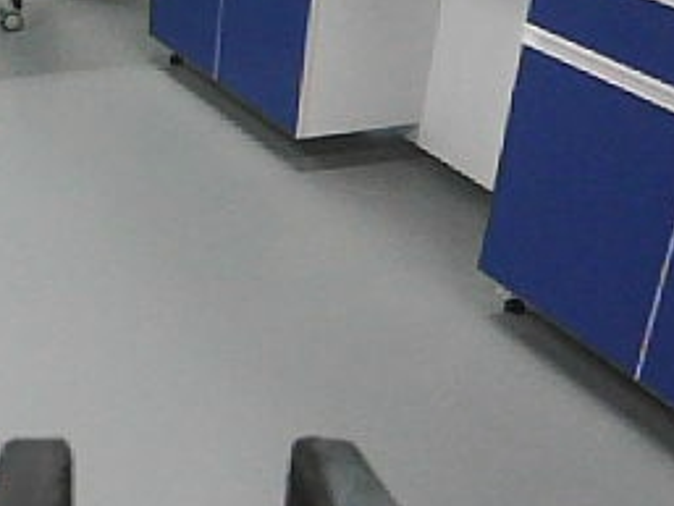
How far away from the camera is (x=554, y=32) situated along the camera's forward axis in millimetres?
2120

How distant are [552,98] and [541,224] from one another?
214 mm

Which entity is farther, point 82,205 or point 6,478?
point 82,205

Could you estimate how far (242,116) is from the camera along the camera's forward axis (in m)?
3.16

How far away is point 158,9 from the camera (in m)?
3.31

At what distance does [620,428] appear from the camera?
2107mm

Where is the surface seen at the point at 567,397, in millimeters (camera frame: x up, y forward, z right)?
(-232, 2176, 368)

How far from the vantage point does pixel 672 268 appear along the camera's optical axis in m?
1.99

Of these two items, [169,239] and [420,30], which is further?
[420,30]

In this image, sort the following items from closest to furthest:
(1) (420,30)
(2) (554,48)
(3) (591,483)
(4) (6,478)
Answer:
(4) (6,478) < (3) (591,483) < (2) (554,48) < (1) (420,30)

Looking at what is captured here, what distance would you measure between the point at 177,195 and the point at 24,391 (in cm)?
82.3

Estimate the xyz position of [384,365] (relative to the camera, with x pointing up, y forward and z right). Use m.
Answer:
(-0.186, 2.187, 0.076)

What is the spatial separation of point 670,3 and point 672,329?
0.48m

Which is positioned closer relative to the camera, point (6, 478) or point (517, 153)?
point (6, 478)

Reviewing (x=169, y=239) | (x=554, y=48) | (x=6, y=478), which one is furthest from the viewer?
(x=169, y=239)

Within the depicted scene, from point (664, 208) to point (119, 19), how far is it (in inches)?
86.43

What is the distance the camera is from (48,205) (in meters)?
2.58

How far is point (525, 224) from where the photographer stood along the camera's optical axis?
2249mm

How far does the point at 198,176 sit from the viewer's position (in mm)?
2807

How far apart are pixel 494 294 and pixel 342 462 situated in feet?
7.76

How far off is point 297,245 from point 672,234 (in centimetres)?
80.8

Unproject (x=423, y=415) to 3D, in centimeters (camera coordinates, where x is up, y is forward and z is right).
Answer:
(-25.2, 206.3, 13.2)

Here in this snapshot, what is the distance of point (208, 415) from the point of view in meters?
1.98
